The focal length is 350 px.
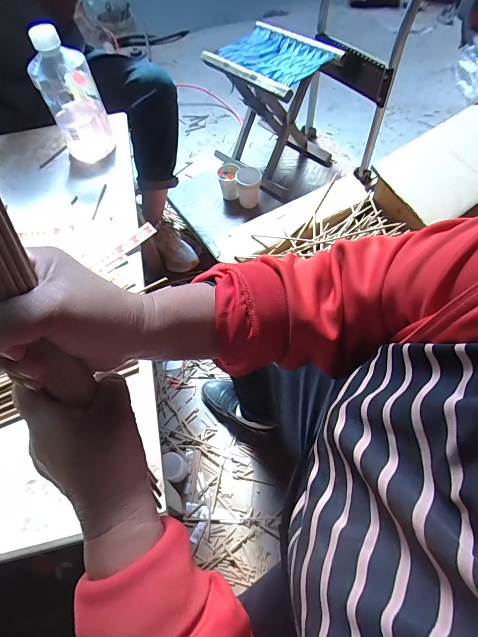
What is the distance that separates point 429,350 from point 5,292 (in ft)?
0.78

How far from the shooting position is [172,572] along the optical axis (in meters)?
0.21

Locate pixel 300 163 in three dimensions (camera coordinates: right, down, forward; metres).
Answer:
(0.196, -0.493, 1.121)

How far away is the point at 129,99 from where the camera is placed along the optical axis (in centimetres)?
83.7

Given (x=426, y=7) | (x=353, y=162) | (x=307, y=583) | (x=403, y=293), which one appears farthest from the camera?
(x=426, y=7)

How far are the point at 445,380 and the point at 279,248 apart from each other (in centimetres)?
65.8

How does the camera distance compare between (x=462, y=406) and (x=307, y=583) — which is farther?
(x=307, y=583)

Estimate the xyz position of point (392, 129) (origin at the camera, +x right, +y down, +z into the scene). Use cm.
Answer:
(59.3, -73.2, 136.3)

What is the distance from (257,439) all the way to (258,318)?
2.029ft

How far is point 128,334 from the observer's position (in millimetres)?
222

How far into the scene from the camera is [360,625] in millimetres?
170

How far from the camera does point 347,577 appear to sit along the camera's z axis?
0.618ft

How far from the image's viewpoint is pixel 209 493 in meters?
0.77

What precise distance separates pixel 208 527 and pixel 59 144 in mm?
848

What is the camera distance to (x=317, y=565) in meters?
0.21

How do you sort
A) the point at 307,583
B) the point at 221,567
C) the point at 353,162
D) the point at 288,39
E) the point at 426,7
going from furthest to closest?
the point at 426,7
the point at 353,162
the point at 288,39
the point at 221,567
the point at 307,583

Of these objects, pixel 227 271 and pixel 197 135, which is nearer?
pixel 227 271

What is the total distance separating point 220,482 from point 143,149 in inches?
33.10

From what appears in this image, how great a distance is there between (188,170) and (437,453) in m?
1.31

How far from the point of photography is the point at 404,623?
158mm

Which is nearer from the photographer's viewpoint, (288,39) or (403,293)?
(403,293)

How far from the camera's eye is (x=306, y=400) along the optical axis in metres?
0.46

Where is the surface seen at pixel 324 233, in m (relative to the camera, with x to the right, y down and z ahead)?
(0.204, -0.202, 0.835)
